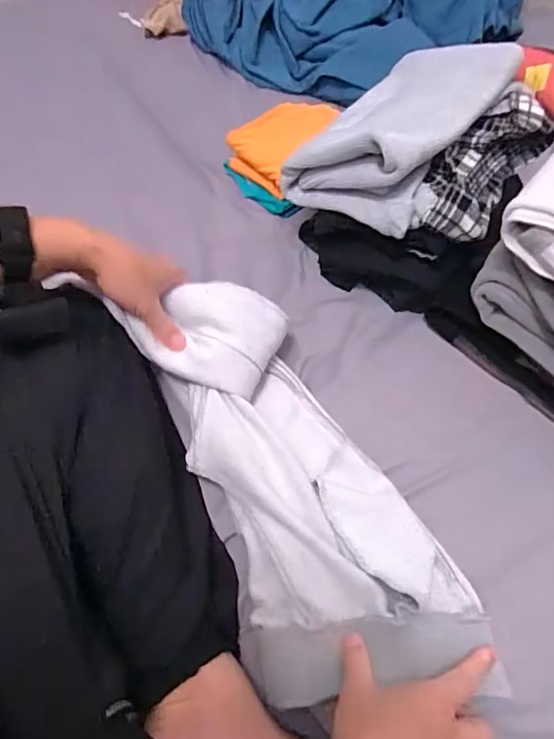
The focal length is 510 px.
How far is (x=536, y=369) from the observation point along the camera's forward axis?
557 millimetres

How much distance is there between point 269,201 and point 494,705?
2.046ft

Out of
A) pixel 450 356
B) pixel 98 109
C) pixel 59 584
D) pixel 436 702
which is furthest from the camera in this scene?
pixel 98 109

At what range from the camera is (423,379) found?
0.579 m

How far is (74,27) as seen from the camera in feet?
3.345

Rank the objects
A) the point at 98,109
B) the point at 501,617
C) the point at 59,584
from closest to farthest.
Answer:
1. the point at 59,584
2. the point at 501,617
3. the point at 98,109

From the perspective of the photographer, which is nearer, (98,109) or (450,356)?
(450,356)

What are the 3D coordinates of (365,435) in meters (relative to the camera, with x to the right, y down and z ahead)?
(0.095, 0.070, 0.545)

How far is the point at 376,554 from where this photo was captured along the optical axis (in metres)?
0.431

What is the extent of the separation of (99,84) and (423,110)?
0.774 m

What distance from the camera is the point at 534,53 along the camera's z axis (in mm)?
830

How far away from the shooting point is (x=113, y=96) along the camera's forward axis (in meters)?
1.056

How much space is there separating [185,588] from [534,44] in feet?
3.253

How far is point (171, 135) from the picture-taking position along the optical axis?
3.438ft

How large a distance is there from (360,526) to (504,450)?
202mm

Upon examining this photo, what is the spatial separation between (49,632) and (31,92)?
1.117m

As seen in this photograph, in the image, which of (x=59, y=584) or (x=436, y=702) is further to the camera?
(x=59, y=584)

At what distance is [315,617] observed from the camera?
1.390 ft

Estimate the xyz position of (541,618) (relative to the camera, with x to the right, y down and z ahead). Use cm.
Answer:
(23.2, 21.9, 44.7)

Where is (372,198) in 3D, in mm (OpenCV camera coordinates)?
(103, -185, 551)

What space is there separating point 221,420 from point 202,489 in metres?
0.070

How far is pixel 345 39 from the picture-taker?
0.822 metres

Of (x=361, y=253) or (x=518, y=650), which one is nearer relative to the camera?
(x=518, y=650)
